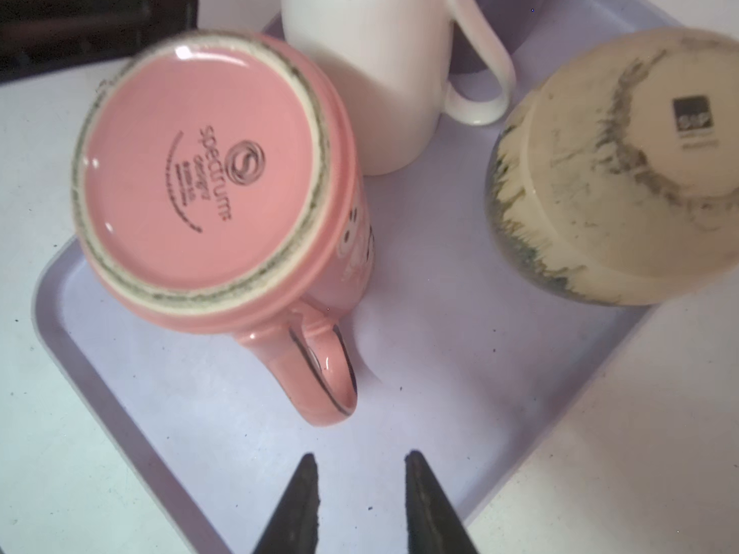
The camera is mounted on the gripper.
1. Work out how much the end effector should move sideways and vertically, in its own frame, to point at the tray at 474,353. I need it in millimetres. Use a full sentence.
To line the gripper up with the tray at 474,353 in its own frame, it should move 68 millimetres right and 33 millimetres down.
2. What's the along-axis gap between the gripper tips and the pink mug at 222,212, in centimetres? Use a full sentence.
The forward distance from the fingertips along the approach axis to the pink mug at 222,212 is 3.1 centimetres.
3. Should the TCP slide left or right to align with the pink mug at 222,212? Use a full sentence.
Relative to my fingers, the pink mug at 222,212 is on my left.
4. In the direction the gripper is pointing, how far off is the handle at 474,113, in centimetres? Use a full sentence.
The fingertips would come level with the handle at 474,113 after a forward move of 14.4 centimetres.
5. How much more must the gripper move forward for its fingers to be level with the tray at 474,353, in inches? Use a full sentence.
In the gripper's forward direction, the gap from the tips to the tray at 474,353 measures 3.5 inches.
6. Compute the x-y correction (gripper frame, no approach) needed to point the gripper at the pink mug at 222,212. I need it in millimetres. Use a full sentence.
To line the gripper up with the pink mug at 222,212 in its own frame, it should move 36 millimetres left and 60 millimetres up.
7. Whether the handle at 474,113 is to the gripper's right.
yes
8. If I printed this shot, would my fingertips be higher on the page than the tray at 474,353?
No.
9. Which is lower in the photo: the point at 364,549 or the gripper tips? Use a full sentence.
The point at 364,549 is lower in the photo.
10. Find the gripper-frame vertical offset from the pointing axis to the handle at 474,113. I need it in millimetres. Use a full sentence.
The gripper's vertical error to the handle at 474,113, expressed in its own frame, is 79 millimetres up.
